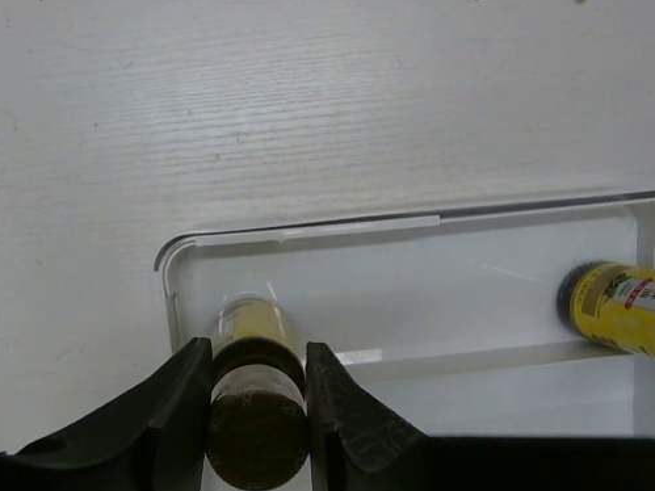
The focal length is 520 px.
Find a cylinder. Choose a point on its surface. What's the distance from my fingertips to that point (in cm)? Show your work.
Where the fingertips would meet: at (259, 353), depth ≈ 14.9 cm
Cylinder: at (630, 309), depth ≈ 23.6 cm
Ahead = object depth - fingertip depth = 23.6 - 14.9 = 8.7 cm
Right of the fingertips ≈ 16.9 cm
Down from the fingertips ≈ -1.0 cm
Distance = sqrt(ahead^2 + right^2 + down^2) = sqrt(8.7^2 + 16.9^2 + (-1.0)^2) = 19.0 cm
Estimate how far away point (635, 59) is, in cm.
28.1
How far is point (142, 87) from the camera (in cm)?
27.6
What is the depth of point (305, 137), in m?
0.282
